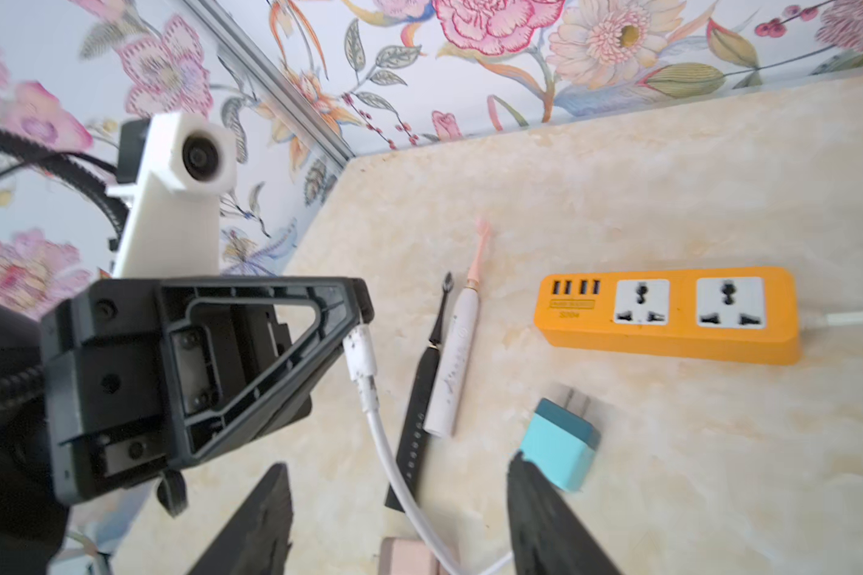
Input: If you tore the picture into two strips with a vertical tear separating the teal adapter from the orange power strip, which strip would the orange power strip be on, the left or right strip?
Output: right
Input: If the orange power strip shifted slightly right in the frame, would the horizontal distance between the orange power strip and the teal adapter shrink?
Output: no
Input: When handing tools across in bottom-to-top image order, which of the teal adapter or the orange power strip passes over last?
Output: the orange power strip
